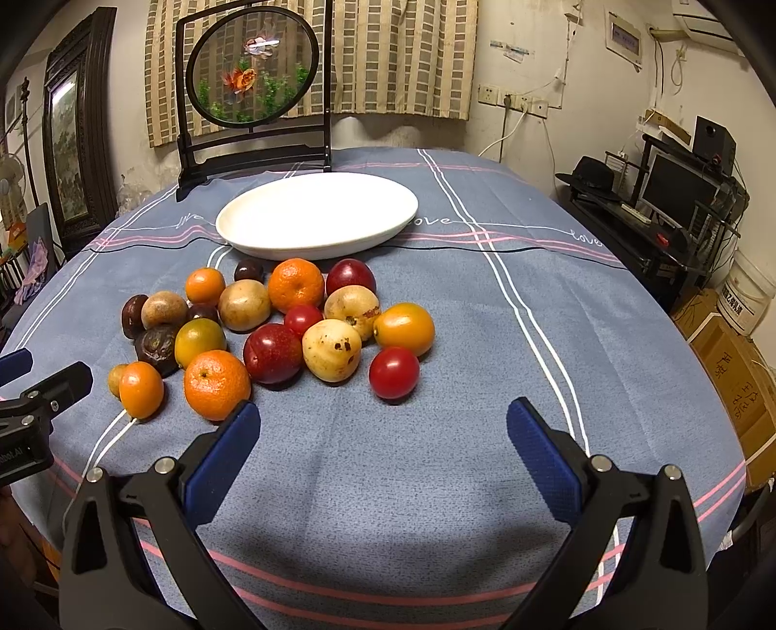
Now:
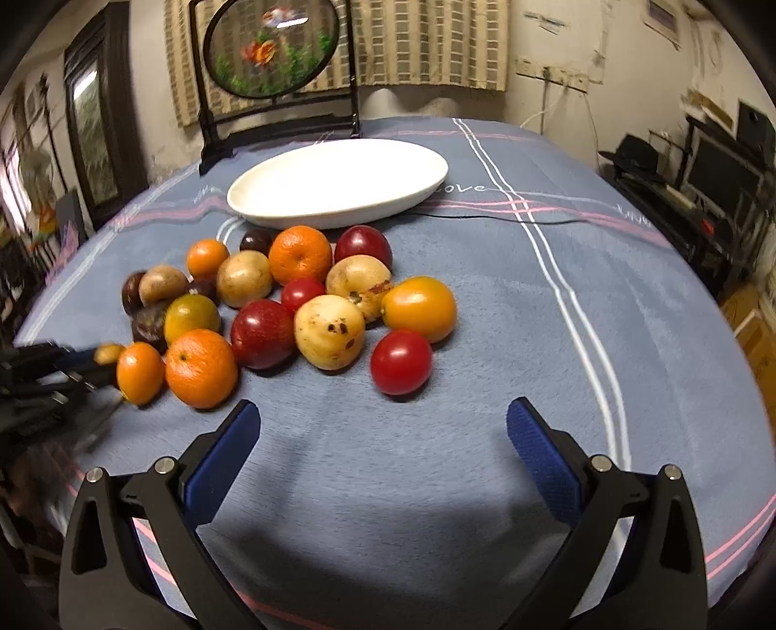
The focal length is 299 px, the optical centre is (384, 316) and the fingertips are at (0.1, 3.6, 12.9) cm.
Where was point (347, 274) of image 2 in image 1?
[344, 302]
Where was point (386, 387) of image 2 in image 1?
[383, 393]
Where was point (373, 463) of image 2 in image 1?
[380, 454]
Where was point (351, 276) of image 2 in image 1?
[348, 304]
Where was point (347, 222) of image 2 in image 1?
[331, 254]
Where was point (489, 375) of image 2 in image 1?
[463, 381]
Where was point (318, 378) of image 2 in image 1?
[324, 389]
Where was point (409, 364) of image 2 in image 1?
[402, 374]
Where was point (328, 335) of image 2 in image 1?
[335, 352]
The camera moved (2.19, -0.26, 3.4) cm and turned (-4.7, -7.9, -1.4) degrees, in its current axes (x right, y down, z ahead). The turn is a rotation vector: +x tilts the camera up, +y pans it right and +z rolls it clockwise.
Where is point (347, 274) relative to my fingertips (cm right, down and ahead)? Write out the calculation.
Match in image 1: (344, 302)
Lens distortion: small
With the camera's turn undone = (344, 302) rotated by (4.7, 7.9, 1.4) degrees = (386, 277)
Shift in x = 386 - 347 = 39 px
Pixels from centre = 386 - 384 = 2 px
Depth = (focal length * move right - pixels from centre * move ahead) / shift = (299 * 2.19 - 2 * 3.4) / 39 = (654.81 - 6.8) / 39 = 648.01 / 39 = 16.6 cm
Right of the camera = (x - centre x) * depth / focal length = (347 - 384) * 16.6 / 299 = -2.1 cm
Down from the camera = (y - centre y) * depth / focal length = (274 - 316) * 16.6 / 299 = -2.3 cm
Offset = (right, down, depth) - fingertips = (-2.1, -2.3, 16.6) - (0.1, 3.6, 12.9) = (-2.2, -5.9, 3.7) cm
Would the fingertips close on that exact spot? no
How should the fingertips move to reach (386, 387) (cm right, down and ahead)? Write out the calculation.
Match in image 1: (383, 393)
Lens distortion: small
With the camera's turn undone = (383, 393) rotated by (4.7, 7.9, 1.4) degrees = (423, 368)
Shift in x = 423 - 386 = 37 px
Pixels from centre = 423 - 384 = 39 px
Depth = (focal length * move right - pixels from centre * move ahead) / shift = (299 * 2.19 - 39 * 3.4) / 37 = (654.81 - 132.6) / 37 = 522.21 / 37 = 14.1 cm
Right of the camera = (x - centre x) * depth / focal length = (386 - 384) * 14.1 / 299 = 0.1 cm
Down from the camera = (y - centre y) * depth / focal length = (387 - 316) * 14.1 / 299 = 3.3 cm
Offset = (right, down, depth) - fingertips = (0.1, 3.3, 14.1) - (0.1, 3.6, 12.9) = (0.0, -0.3, 1.2) cm
Would the fingertips close on that exact spot? maybe
